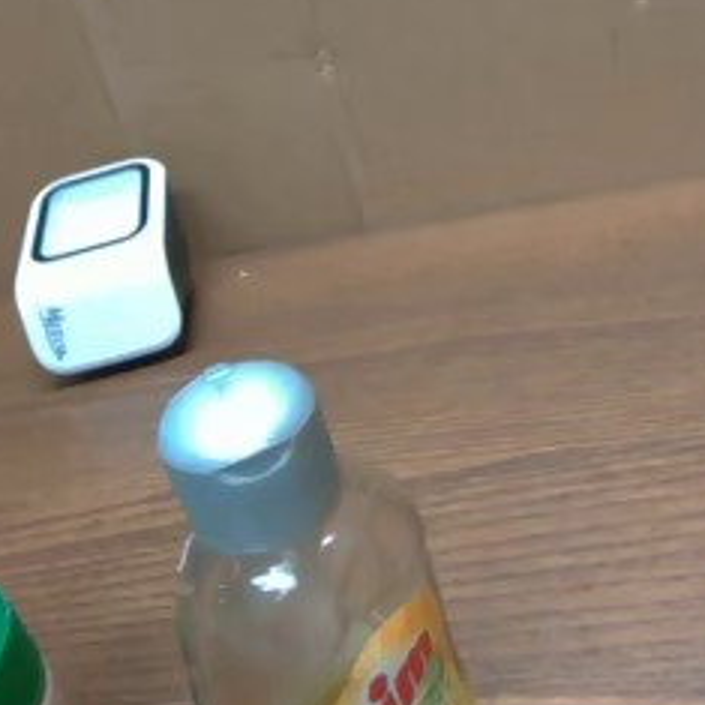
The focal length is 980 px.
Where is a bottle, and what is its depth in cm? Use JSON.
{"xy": [334, 697], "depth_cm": 18.8}
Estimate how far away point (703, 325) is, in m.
0.45
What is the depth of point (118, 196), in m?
0.59
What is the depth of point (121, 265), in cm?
54.1
